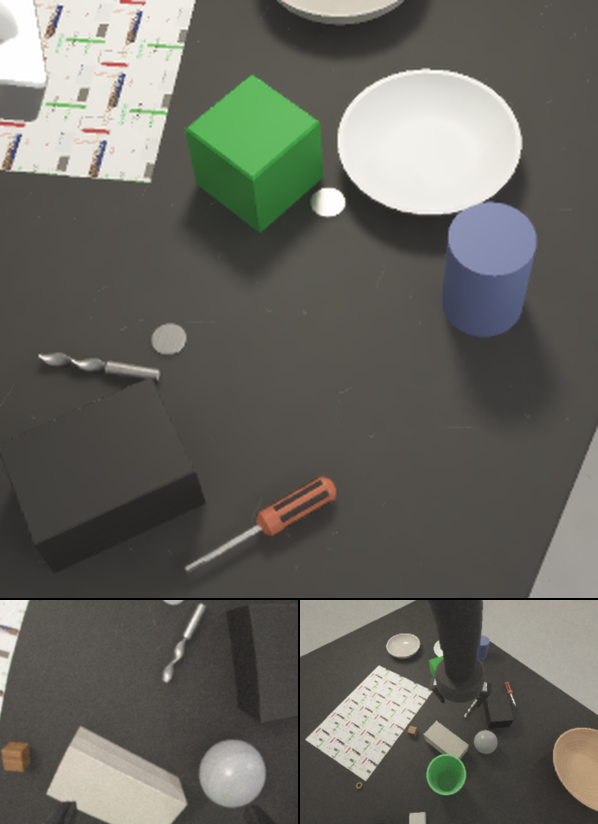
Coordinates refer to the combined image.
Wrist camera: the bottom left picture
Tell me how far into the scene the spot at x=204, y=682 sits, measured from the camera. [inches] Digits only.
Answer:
8.1
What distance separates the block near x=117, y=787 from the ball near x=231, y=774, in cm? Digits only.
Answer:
8.5
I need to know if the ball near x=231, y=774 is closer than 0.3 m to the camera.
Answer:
Yes
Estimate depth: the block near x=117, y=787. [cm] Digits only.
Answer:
17.7
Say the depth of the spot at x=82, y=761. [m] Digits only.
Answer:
0.170
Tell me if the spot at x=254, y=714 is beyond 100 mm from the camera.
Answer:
Yes
